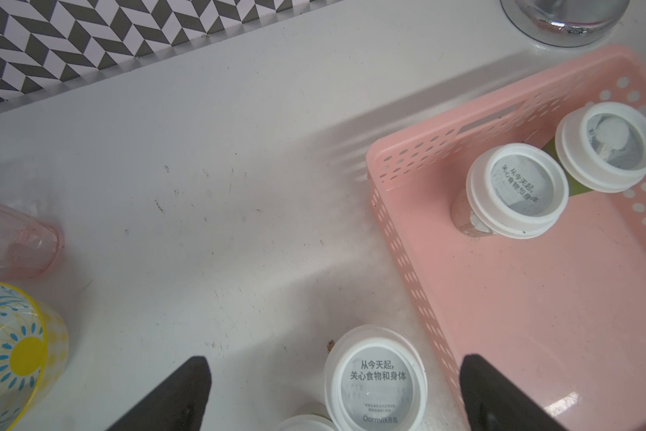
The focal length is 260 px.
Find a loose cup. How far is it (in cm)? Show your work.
Pixel: (375, 383)
Opposite edges: (324, 377), (426, 377)
Apparent span = 426 - 324 = 102 px
Real span: about 6.8 cm
Depth = focal length * real span / apparent span = 260 * 6.8 / 102 = 17.3 cm
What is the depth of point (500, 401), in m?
0.068
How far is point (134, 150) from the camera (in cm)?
31.0
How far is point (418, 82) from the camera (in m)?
0.326
